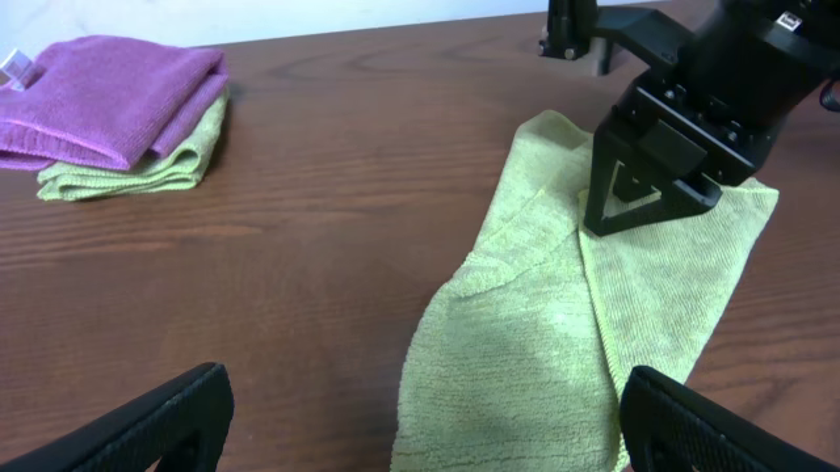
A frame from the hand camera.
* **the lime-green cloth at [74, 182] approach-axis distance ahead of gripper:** 23.0cm
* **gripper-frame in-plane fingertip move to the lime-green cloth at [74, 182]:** left: 26.1cm, down: 3.0cm
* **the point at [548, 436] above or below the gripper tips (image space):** below
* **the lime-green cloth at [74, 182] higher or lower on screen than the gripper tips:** higher
